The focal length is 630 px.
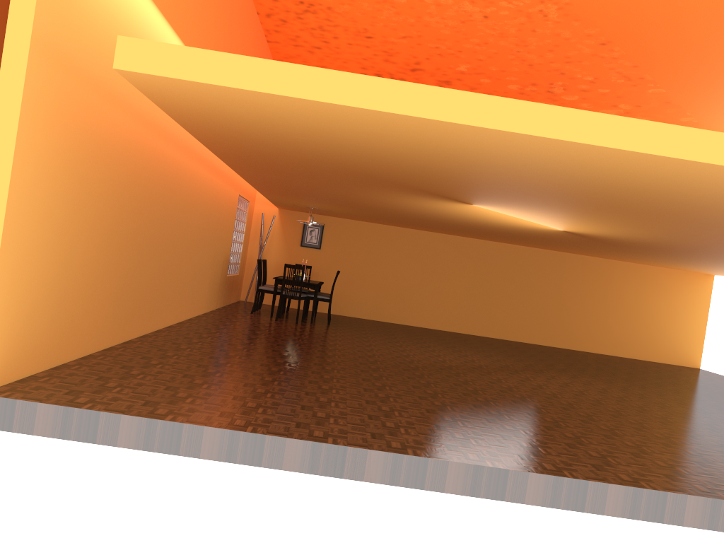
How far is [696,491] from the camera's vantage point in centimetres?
334

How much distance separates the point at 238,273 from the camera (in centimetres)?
1054

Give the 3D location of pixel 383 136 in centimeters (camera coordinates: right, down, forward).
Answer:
(13, -81, 379)

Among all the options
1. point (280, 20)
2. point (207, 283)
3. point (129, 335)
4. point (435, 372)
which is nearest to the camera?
point (129, 335)

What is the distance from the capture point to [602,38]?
7855 millimetres

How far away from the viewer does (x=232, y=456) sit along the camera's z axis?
3183 mm

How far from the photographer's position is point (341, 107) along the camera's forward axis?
3238mm

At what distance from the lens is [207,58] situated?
3.15 meters

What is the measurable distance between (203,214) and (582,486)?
5.39 meters

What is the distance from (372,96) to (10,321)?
7.38 ft

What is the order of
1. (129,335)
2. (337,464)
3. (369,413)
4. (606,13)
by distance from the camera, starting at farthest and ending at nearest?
(606,13)
(129,335)
(369,413)
(337,464)

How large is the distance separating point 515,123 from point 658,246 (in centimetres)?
541

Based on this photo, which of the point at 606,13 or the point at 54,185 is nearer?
the point at 54,185

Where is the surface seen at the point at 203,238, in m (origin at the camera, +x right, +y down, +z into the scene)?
(-1.91, -0.40, 7.53)

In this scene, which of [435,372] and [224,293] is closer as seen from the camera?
[435,372]

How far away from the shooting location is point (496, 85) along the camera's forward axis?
33.8 feet

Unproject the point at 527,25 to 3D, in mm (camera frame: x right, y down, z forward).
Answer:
(2066, -3061, 7812)

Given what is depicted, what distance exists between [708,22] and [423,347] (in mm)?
4993

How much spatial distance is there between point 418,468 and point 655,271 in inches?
378

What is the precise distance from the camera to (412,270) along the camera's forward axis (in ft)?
36.8

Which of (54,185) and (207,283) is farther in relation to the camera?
(207,283)

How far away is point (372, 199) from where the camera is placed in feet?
23.9

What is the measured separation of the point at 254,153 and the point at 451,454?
9.99ft
